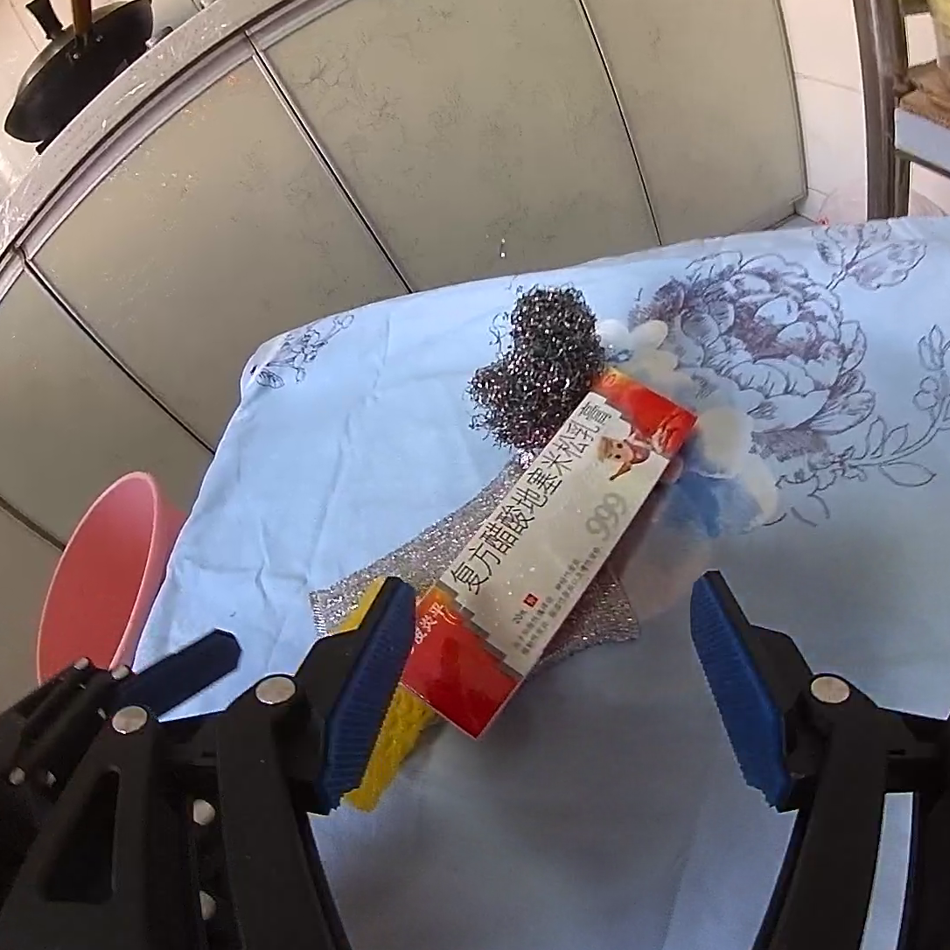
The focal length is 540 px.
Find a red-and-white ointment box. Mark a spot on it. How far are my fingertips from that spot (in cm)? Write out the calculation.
Where the fingertips would meet: pixel (556, 593), depth ≈ 12.9 cm
Red-and-white ointment box: pixel (485, 623), depth ≈ 15.5 cm
Forward = object depth - fingertip depth = 15.5 - 12.9 = 2.6 cm
Right of the fingertips ≈ -2.1 cm
Down from the fingertips ≈ 1.7 cm
Distance = √(forward² + right² + down²) = √(2.6² + (-2.1)² + 1.7²) = 3.7 cm
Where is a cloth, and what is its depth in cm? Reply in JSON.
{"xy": [911, 485], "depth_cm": 16.7}
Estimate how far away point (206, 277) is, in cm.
56.6
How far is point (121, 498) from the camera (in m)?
0.370
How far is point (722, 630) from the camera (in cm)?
9.7
